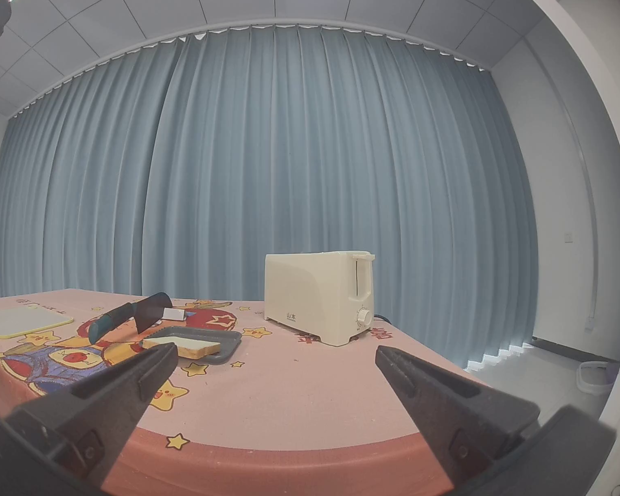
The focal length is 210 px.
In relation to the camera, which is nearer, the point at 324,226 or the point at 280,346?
the point at 280,346

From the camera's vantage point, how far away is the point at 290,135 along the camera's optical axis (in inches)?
48.37

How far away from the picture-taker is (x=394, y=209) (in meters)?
1.30

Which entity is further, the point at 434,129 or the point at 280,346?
the point at 434,129

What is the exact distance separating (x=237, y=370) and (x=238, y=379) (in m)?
0.02

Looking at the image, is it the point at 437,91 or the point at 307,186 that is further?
the point at 437,91

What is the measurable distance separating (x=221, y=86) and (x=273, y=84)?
0.38 meters

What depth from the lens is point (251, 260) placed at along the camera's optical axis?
1.16m

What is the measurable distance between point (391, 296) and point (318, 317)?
3.434 ft

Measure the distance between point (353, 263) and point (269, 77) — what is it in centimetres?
155.5

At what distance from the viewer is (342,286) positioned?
356mm

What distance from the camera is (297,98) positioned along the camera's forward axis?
1.24 meters

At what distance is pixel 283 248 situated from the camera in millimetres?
1191

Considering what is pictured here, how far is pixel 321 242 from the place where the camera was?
124.3 centimetres

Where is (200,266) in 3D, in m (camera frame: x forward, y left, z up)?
(1.129, 0.639, -0.111)

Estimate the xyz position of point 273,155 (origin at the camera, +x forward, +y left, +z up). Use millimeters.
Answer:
(1194, 210, 561)

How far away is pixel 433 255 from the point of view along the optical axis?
4.364 feet

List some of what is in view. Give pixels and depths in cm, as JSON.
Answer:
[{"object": "bread", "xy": [182, 346], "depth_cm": 23.3}]
